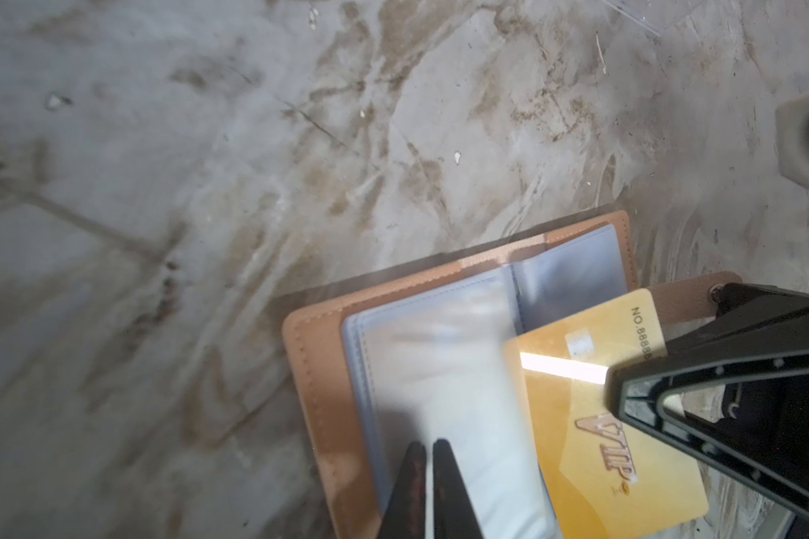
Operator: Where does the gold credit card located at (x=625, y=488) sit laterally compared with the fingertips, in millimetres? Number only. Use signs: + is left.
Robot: -71
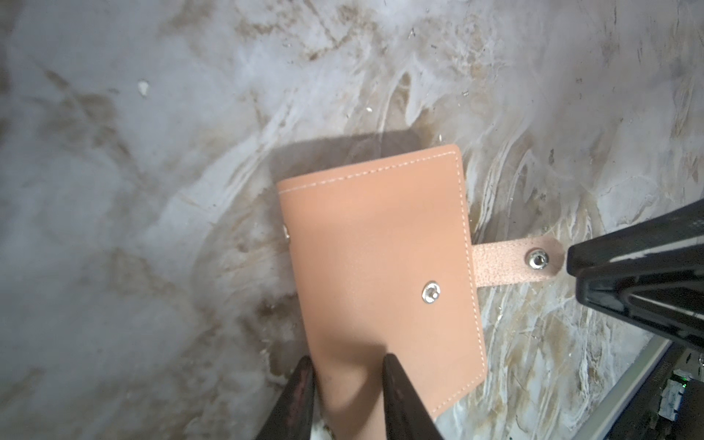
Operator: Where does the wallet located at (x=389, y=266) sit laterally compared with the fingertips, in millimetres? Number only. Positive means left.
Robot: -15
